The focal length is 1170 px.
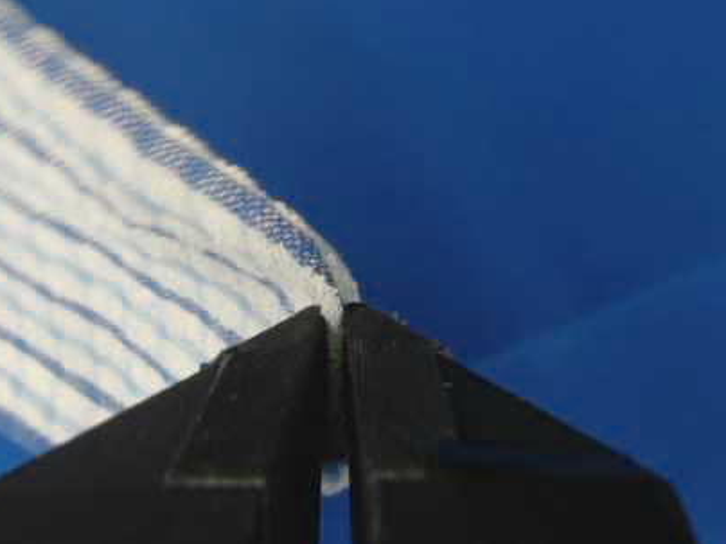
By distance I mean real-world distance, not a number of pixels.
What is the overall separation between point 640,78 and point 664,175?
0.110 feet

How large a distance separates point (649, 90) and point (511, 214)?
0.058 meters

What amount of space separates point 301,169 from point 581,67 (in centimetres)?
8.9

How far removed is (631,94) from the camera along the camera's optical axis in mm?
346

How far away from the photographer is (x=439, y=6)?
1.197 feet

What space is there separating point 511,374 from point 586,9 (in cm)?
12.2

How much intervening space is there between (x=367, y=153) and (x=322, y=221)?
0.026m

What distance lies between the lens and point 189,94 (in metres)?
0.358

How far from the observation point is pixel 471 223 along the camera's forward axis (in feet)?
1.087

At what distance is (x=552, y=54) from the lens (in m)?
0.354

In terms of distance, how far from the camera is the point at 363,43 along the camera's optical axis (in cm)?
36.1

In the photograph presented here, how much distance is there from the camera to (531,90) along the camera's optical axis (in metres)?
0.349

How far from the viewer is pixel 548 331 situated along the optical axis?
316 millimetres

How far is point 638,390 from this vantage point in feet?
1.006

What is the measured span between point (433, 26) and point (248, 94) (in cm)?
6.1

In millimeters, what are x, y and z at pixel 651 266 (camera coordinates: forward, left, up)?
(322, -79, 1)

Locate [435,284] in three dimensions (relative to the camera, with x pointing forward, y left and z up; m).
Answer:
(0.324, -0.020, -0.004)

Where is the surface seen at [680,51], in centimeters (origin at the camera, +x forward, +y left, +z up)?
(35.1, -9.5, 6.6)
